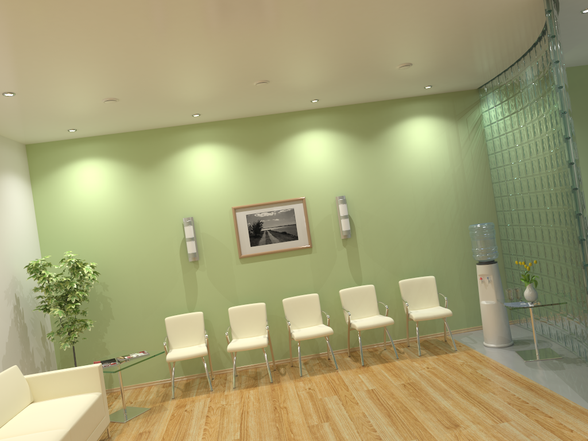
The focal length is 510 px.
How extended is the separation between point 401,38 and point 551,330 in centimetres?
395

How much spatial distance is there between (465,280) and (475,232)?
1144 mm

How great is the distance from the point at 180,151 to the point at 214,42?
2.94 m

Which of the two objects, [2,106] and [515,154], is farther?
[515,154]

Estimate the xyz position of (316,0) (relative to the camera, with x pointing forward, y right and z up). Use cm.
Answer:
(352, 15, 152)

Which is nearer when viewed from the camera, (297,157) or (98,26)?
(98,26)

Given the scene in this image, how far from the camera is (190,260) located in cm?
673

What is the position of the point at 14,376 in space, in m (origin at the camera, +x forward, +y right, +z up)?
(4.73, -2.60, -1.45)

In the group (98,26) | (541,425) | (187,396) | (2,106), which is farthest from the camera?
(187,396)

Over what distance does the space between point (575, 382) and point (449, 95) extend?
13.3ft

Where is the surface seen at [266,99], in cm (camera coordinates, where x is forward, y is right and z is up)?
(604, -32, 144)

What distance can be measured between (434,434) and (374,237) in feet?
10.7

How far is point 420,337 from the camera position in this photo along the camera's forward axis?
7.03 m

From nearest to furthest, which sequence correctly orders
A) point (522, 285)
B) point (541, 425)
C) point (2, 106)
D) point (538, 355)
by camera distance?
point (541, 425)
point (2, 106)
point (538, 355)
point (522, 285)

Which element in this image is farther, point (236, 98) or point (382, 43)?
point (236, 98)

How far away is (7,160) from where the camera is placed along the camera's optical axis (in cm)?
603

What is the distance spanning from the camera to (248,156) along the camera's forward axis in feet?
22.5

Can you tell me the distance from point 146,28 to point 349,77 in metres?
2.62

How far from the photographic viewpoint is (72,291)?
6.03 meters

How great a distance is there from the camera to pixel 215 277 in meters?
6.80

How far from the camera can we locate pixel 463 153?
7.14 metres

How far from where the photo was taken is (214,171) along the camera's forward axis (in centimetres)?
682

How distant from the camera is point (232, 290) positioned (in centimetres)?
681
